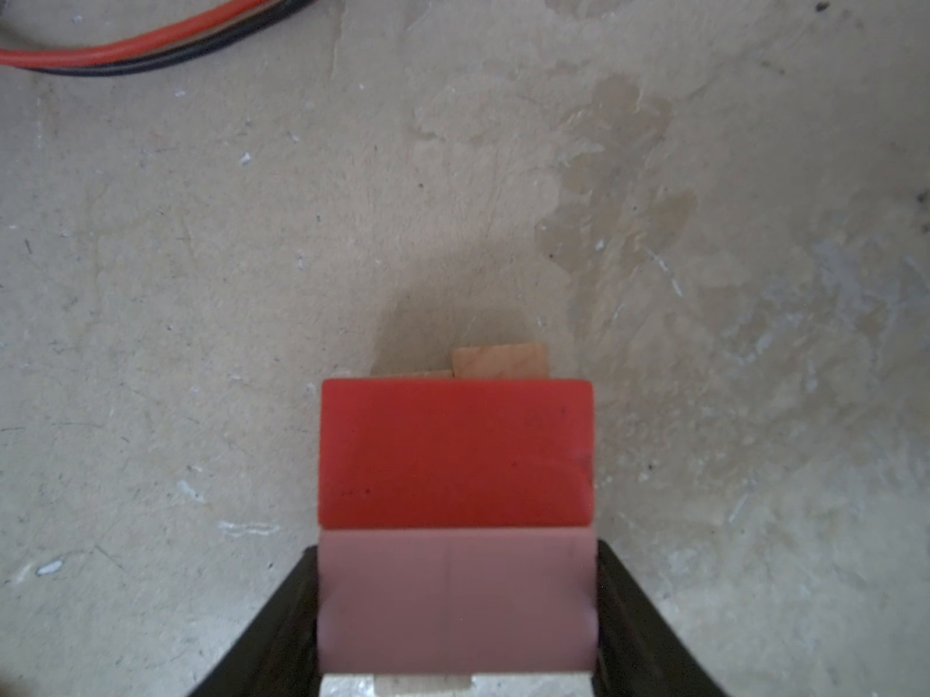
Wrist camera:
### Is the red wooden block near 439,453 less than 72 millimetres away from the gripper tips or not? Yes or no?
Yes.

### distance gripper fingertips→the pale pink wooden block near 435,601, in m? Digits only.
0.014

